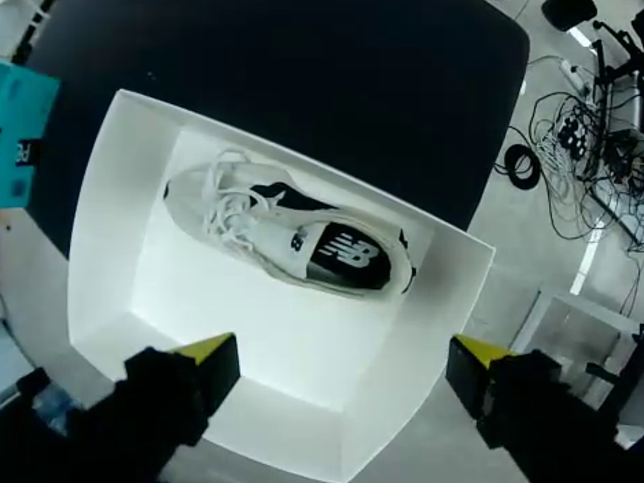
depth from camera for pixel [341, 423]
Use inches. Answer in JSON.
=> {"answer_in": 14.4}
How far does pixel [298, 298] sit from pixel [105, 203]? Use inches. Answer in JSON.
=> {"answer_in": 10.4}
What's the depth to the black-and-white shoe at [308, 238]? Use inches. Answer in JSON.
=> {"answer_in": 9.5}
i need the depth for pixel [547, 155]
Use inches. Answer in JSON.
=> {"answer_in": 38.9}
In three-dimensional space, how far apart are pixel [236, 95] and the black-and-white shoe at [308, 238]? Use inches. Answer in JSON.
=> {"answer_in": 9.2}
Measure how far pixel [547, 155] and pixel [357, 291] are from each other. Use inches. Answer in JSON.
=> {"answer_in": 51.5}
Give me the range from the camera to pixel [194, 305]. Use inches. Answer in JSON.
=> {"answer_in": 14.6}
